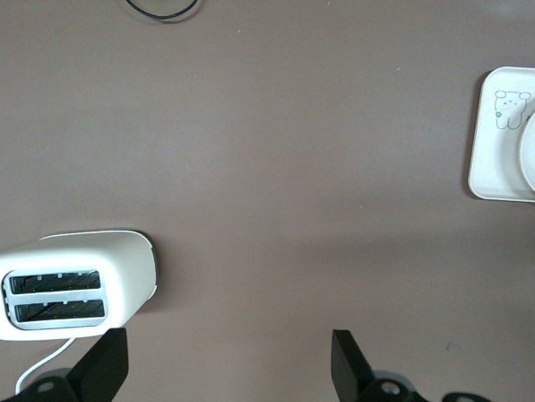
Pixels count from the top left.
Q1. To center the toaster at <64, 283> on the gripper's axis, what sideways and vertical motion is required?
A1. Left: 26.5 centimeters / down: 6.2 centimeters.

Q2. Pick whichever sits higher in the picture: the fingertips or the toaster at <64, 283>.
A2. The toaster at <64, 283>.

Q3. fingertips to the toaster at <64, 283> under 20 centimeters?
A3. No.

